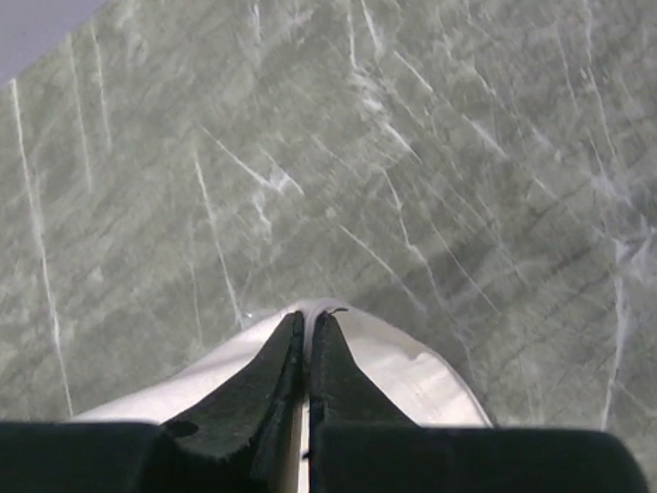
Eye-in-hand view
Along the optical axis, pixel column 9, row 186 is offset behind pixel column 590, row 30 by 0.098 m.
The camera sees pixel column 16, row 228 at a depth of 0.327 m.
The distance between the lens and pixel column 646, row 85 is 0.224 m.
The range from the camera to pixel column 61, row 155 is 0.317 m.
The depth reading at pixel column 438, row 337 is 0.248 m.
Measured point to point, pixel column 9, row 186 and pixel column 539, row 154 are 0.296 m apart.
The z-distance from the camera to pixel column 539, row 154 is 0.236 m.
